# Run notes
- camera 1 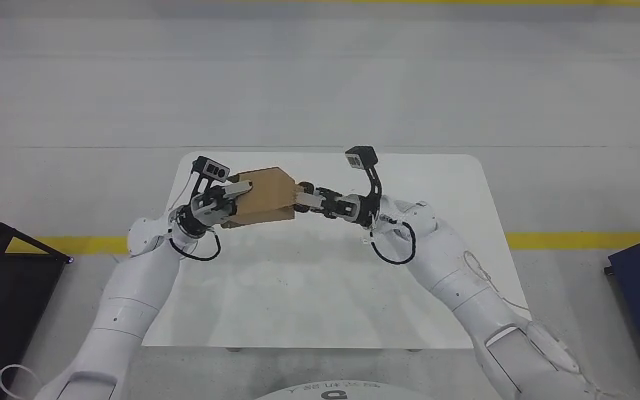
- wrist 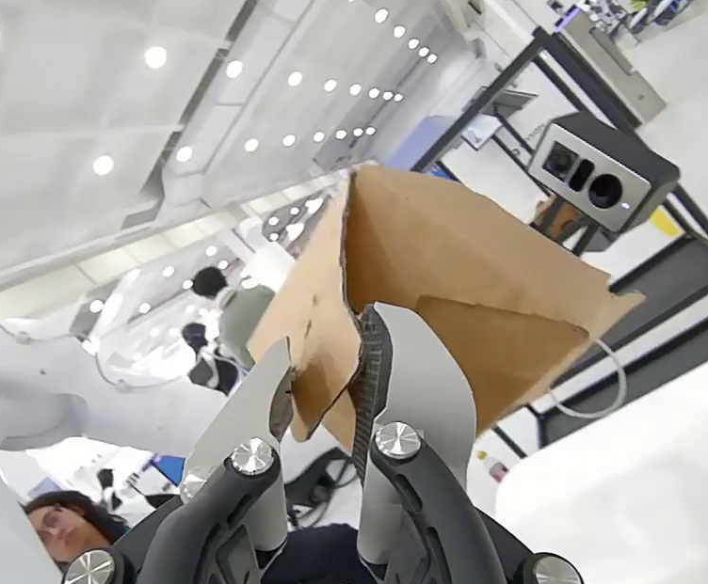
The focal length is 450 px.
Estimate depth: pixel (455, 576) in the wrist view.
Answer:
0.06 m
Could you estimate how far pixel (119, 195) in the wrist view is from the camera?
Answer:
4.76 m
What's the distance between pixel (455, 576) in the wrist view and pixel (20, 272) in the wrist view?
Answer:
5.35 m
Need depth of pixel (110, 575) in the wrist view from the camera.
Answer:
0.06 m
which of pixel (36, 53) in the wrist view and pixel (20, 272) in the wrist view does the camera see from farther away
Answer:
pixel (20, 272) in the wrist view
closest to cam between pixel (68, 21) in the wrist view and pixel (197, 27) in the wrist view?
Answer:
pixel (68, 21) in the wrist view
